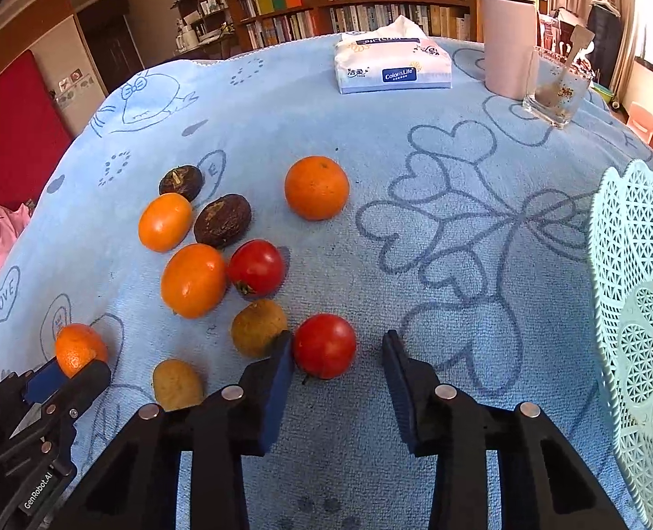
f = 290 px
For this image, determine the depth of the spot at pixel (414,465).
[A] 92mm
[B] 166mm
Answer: [A] 92mm
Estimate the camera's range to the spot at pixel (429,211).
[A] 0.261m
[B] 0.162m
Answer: [B] 0.162m
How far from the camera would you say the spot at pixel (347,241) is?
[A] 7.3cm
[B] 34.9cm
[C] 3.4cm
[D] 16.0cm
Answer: [D] 16.0cm
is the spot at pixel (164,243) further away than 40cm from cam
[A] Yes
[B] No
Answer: [B] No
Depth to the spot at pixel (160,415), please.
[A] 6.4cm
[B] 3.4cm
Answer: [A] 6.4cm
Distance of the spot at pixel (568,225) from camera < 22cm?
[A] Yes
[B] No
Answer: [A] Yes
